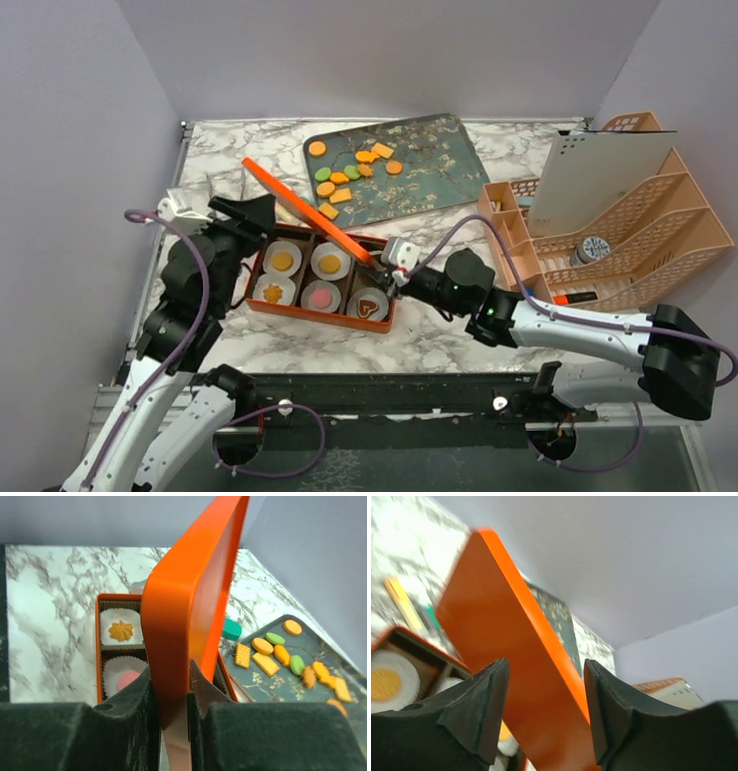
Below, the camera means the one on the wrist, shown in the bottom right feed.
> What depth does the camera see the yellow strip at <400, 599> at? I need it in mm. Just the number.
390
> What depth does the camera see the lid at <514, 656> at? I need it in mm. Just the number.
224
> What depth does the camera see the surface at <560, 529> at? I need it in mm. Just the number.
613
